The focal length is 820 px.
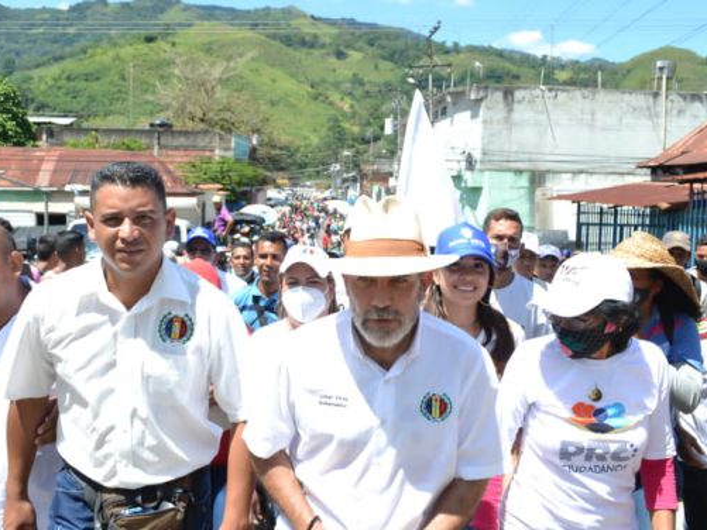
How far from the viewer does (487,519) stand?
3.43 m

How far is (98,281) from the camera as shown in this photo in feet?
10.1

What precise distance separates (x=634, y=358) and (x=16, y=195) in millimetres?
24925

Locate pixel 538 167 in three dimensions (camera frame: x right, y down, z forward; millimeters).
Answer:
(8064, -4282, 35824)

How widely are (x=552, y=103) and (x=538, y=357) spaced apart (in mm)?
34152

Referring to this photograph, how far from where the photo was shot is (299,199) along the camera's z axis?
234 feet

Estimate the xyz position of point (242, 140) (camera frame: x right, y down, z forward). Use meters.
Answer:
(-6.21, -6.95, 45.32)

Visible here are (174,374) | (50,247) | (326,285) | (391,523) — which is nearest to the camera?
(391,523)

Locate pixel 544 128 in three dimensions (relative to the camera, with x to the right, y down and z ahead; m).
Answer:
(8.27, -5.92, 35.67)

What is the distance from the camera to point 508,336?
4079mm

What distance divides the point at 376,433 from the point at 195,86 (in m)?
55.4

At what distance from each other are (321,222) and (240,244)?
127 feet

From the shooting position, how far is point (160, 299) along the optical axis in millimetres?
3070

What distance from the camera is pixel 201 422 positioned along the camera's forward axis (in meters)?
3.09

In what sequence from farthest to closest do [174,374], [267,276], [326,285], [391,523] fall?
[267,276] > [326,285] > [174,374] > [391,523]

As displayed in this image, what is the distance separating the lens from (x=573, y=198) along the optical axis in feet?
57.8

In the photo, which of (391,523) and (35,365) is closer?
(391,523)

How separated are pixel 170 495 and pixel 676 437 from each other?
9.16ft

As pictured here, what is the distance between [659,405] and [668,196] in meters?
12.9

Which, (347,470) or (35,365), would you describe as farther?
(35,365)

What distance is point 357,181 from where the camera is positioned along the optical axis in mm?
69583

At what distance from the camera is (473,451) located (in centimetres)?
269

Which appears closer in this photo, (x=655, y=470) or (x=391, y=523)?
(x=391, y=523)
